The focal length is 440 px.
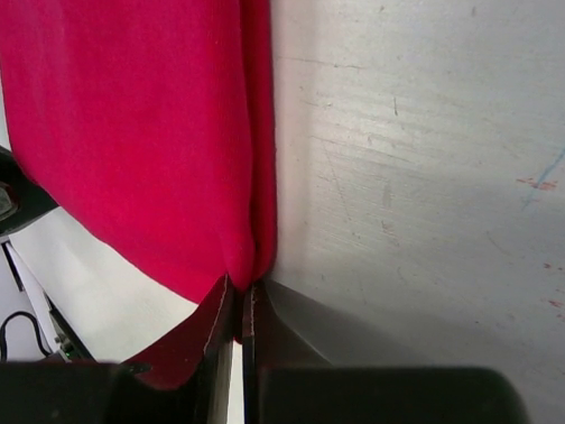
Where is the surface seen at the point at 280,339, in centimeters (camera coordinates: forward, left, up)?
(9.0, 0.0, -2.6)

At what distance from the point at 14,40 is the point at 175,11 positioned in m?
0.135

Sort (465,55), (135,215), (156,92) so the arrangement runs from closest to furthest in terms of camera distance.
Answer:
(465,55) < (156,92) < (135,215)

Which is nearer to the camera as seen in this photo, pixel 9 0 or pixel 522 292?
pixel 522 292

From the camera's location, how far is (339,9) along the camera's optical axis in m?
0.090

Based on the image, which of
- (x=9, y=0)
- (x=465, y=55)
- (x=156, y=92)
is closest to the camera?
(x=465, y=55)

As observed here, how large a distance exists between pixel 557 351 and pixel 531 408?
0.052 feet

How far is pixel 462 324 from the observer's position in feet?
0.303

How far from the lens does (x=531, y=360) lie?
0.272ft

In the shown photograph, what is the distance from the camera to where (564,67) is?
0.066m

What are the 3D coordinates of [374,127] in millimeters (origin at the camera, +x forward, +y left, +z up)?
(93, -19, 17)

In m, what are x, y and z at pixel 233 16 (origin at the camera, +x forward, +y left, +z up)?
(0.102, 0.011, 0.044)

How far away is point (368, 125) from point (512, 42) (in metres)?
0.031

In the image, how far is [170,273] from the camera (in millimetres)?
167

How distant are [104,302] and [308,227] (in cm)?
26.1

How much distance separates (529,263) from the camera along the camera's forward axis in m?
0.078

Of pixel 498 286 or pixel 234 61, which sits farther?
pixel 234 61

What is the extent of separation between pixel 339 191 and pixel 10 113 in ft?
0.654

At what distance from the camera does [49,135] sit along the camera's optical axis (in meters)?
0.193

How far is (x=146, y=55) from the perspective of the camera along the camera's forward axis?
0.416ft

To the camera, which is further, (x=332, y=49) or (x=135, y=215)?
(x=135, y=215)

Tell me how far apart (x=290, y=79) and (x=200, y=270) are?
0.250ft

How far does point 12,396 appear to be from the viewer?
0.030m
